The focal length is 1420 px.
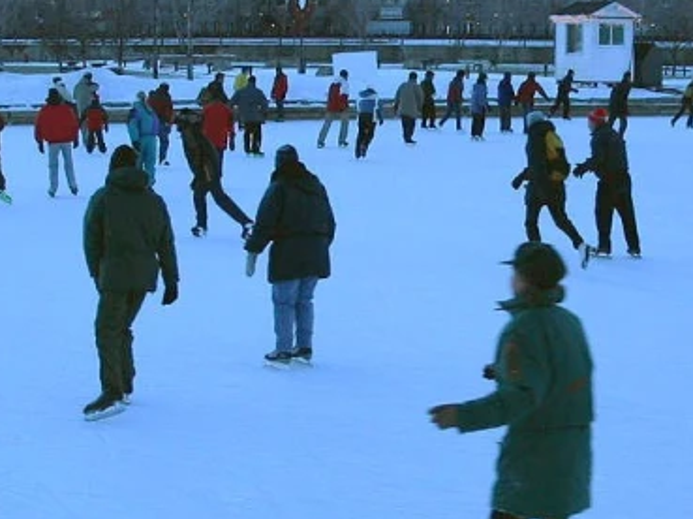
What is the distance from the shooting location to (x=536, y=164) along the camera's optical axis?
11.7 meters

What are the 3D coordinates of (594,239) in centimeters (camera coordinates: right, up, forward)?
(240, 19, 1373)

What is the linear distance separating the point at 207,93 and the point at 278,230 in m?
9.41

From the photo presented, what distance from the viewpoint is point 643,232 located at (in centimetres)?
1414

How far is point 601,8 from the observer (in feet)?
137

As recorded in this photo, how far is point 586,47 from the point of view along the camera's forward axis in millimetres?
41439

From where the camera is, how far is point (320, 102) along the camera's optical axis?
3346cm

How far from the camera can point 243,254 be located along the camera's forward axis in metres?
12.4

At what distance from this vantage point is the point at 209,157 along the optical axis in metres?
13.0

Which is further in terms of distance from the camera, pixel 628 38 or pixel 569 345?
pixel 628 38

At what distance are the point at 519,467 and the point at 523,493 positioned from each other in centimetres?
8

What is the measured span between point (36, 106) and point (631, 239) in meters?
22.0

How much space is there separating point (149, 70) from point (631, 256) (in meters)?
32.3

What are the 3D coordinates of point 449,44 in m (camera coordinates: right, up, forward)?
(4.61, 9.60, 63.24)

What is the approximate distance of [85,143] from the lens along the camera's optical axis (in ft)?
73.3

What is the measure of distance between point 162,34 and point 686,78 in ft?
96.4

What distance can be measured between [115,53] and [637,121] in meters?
30.1

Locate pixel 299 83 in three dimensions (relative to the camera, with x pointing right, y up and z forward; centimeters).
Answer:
(-125, 467, 3775)

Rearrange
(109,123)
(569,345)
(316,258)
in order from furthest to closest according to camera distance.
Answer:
(109,123)
(316,258)
(569,345)

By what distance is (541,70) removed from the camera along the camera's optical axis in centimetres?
4932

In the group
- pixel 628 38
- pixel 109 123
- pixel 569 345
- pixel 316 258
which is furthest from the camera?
pixel 628 38

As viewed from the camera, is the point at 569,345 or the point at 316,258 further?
the point at 316,258

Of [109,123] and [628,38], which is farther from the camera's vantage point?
[628,38]
